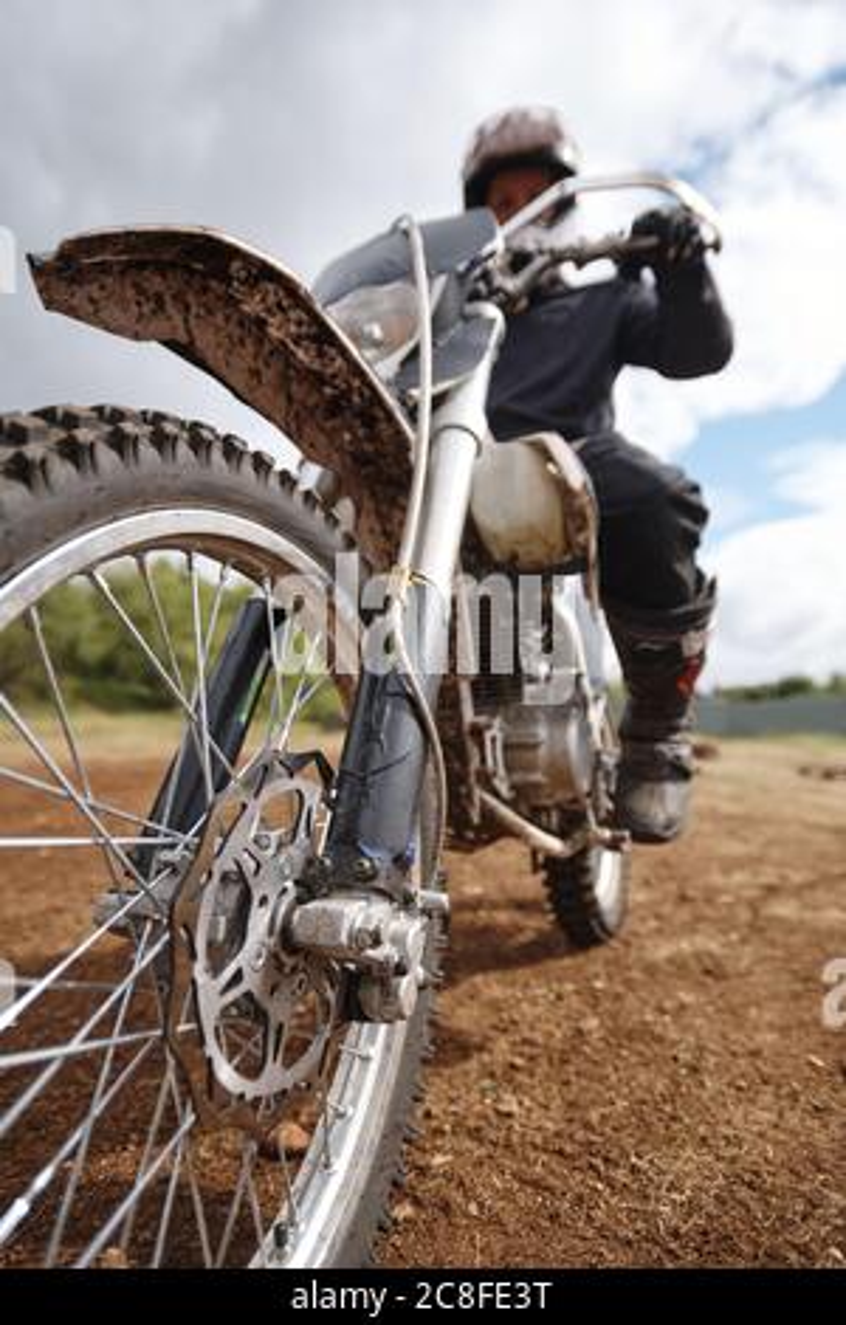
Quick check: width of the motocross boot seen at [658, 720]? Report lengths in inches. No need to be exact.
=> 5
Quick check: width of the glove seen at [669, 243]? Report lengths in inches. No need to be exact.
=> 4
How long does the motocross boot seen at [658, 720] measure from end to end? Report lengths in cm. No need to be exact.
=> 41
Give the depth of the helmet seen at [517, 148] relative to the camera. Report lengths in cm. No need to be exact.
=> 228
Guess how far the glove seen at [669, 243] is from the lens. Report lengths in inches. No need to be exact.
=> 75
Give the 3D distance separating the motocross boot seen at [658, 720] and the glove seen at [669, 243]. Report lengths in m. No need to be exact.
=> 0.82
